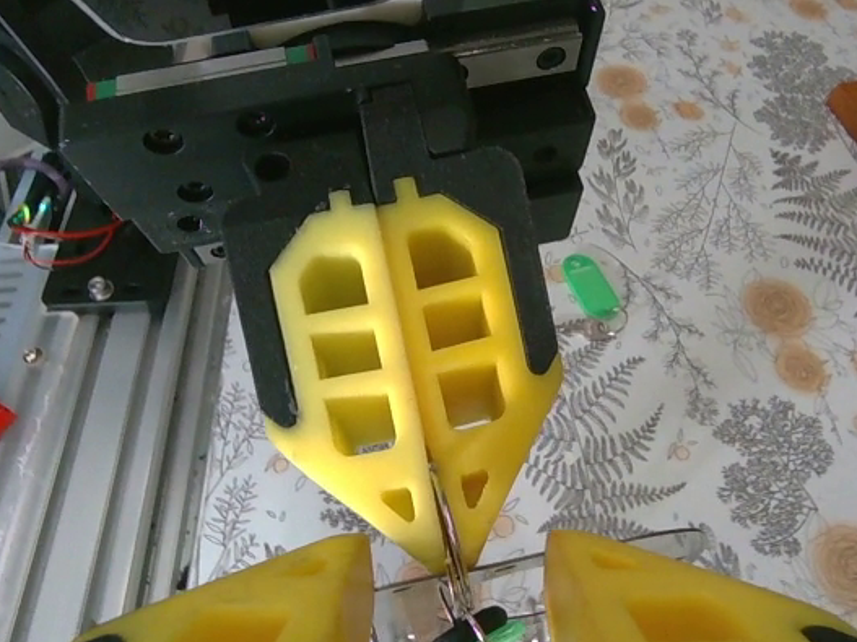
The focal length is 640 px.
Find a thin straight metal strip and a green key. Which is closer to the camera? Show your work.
Thin straight metal strip: pixel (116, 581), depth ≈ 29.2 cm
Green key: pixel (594, 290), depth ≈ 37.5 cm
Compare the depths: 29.2 < 37.5
Answer: thin straight metal strip
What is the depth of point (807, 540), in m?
0.300
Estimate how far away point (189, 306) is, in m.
0.373
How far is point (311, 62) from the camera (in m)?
0.118
